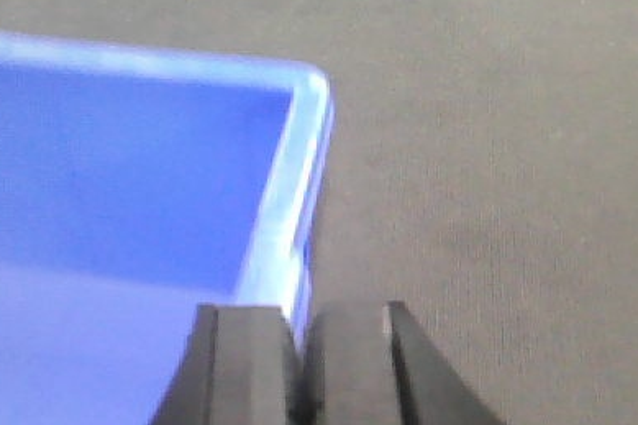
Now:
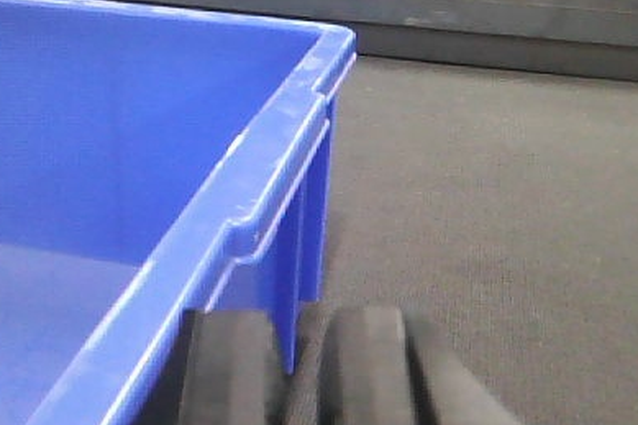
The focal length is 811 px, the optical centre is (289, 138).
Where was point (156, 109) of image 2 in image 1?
[117, 155]
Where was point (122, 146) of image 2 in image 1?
[84, 187]
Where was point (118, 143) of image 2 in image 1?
[80, 184]
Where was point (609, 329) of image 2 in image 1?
[598, 314]
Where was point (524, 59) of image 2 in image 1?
out of view
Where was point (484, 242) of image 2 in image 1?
[473, 197]
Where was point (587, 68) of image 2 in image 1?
out of view
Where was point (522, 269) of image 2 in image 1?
[512, 236]
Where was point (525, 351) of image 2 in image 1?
[515, 356]
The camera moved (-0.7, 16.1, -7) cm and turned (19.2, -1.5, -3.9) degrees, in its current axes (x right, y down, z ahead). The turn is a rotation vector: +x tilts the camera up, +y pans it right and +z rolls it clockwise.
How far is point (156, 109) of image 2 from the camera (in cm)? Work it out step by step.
Match in image 1: (117, 155)
Lens distortion: small
With the camera's turn undone = (117, 155) rotated by (-19.2, 1.5, 3.9) degrees = (119, 426)
Disparity in y = 426 - 109 = 317 px
Pixels from centre = 426 - 138 = 288 px
Depth = (focal length × move down - pixels from centre × move ahead) / disparity = (811 × 16.1 - 288 × (-7)) / 317 = (13057.1 - (-2016)) / 317 = 15073.1 / 317 = 47.5 cm
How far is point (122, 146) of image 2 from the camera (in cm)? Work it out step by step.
Match in image 1: (84, 187)
Lens distortion: small
With the camera's turn undone = (84, 187) rotated by (-19.2, 1.5, 3.9) degrees = (79, 460)
Disparity in y = 460 - 146 = 314 px
Pixels from centre = 460 - 138 = 322 px
Depth = (focal length × move down - pixels from centre × move ahead) / disparity = (811 × 16.1 - 322 × (-7)) / 314 = (13057.1 - (-2254)) / 314 = 15311.1 / 314 = 48.8 cm
